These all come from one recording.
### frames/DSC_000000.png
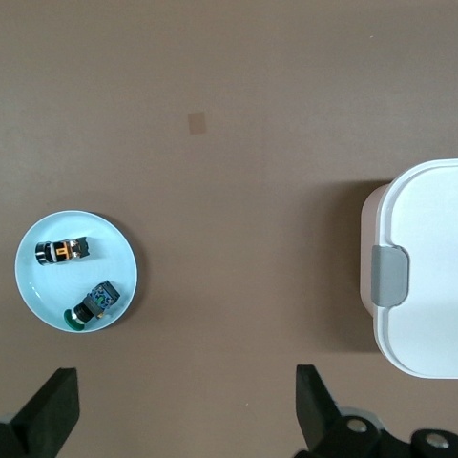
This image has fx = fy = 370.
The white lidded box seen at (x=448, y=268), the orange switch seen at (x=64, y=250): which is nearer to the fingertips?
white lidded box
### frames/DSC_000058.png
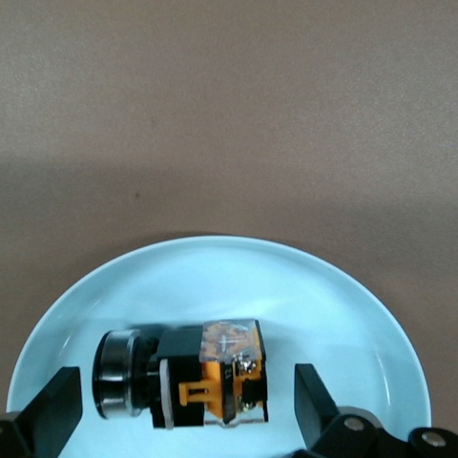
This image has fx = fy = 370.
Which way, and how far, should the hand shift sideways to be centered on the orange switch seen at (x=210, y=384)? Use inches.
right 0.4
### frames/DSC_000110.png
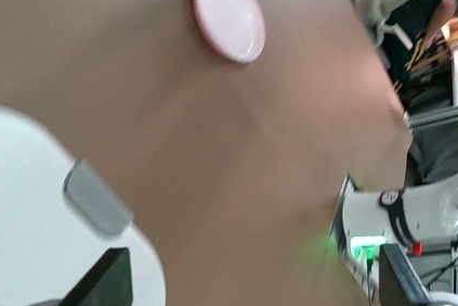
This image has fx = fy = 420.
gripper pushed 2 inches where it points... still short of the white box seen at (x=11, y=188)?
Yes
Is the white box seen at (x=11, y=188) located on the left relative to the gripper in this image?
Yes
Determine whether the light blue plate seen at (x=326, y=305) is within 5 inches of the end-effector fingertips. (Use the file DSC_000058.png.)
Yes
